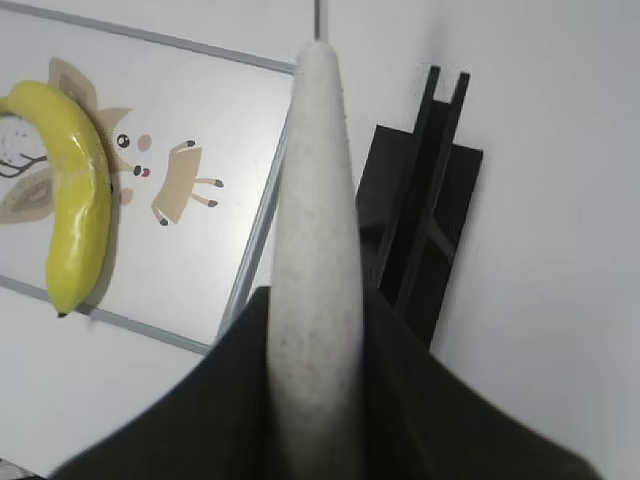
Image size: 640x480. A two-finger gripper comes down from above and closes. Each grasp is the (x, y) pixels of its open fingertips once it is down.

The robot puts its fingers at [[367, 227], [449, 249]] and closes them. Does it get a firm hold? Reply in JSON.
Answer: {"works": true}

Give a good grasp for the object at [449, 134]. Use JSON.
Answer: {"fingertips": [[377, 181], [455, 202]]}

